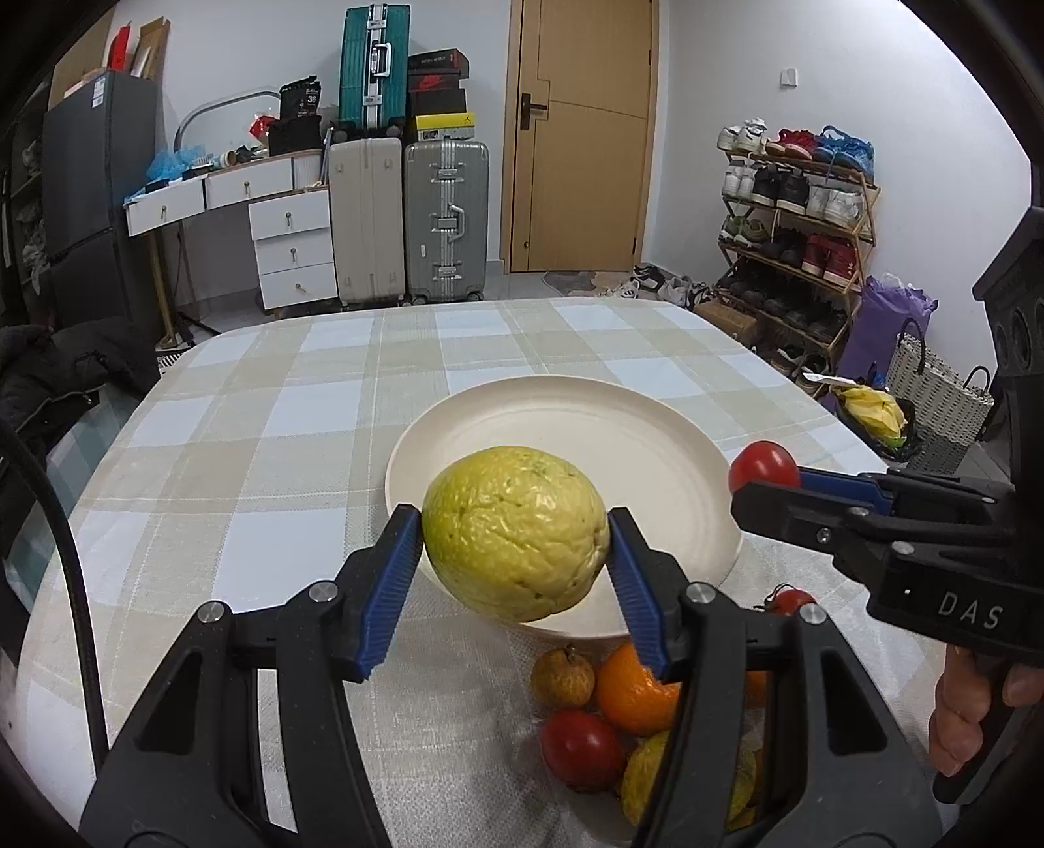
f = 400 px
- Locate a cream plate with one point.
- (653, 417)
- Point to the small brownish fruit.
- (563, 679)
